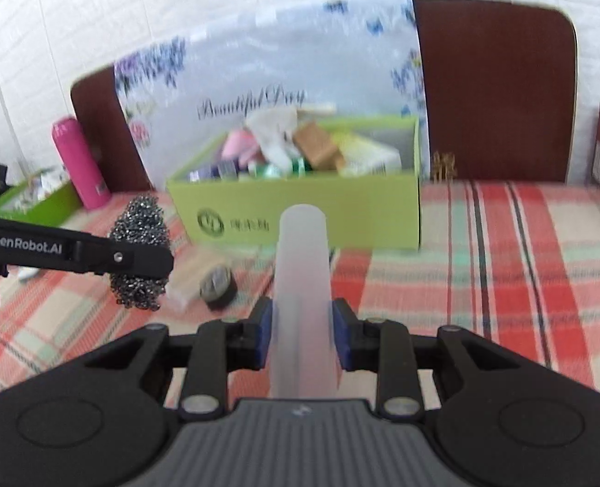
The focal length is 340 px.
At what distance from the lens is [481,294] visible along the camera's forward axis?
273 mm

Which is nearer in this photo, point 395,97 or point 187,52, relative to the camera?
point 395,97

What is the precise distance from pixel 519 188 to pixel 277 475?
1.466 feet

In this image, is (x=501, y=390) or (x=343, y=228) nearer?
(x=501, y=390)

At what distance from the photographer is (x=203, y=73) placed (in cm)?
44.0

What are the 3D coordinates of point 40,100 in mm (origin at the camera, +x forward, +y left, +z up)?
(592, 624, 331)

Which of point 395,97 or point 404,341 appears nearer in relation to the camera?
point 404,341

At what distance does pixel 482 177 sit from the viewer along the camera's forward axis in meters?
0.416

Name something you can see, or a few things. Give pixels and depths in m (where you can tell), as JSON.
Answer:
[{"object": "translucent white tube", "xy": [302, 293], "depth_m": 0.137}, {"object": "green box", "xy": [361, 212], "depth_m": 0.319}, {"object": "green tray", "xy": [36, 201]}, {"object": "pink bottle", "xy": [80, 164], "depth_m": 0.560}]

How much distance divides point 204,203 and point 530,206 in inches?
15.02

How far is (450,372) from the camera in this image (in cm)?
7.4

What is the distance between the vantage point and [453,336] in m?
0.085

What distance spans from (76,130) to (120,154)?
0.347 ft

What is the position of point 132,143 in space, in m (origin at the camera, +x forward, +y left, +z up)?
(0.557, 0.308, 0.179)

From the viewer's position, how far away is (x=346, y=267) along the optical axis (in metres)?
0.339

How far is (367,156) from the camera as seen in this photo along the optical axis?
347 millimetres

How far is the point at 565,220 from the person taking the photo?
304 millimetres

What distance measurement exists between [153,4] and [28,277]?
47.9 cm
